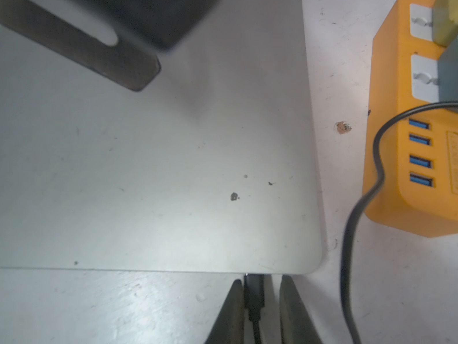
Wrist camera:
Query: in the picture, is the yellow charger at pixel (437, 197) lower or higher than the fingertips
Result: Higher.
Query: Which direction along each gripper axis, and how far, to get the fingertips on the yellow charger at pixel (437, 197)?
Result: 8.1cm right, 4.0cm up and 1.4cm forward.
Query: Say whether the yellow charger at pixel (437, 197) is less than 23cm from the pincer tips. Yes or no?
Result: Yes.
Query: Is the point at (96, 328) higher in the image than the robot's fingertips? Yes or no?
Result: No.
